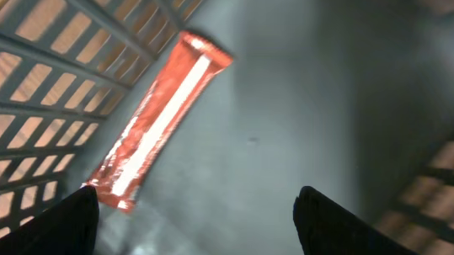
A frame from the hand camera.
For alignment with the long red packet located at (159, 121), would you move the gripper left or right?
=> left
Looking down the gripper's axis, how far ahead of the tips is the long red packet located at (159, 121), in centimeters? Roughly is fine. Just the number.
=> 15
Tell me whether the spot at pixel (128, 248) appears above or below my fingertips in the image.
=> below
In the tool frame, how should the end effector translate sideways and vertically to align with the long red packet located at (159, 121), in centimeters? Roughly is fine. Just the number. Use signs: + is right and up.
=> (-3, -5)
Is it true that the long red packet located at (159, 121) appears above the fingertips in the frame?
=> yes
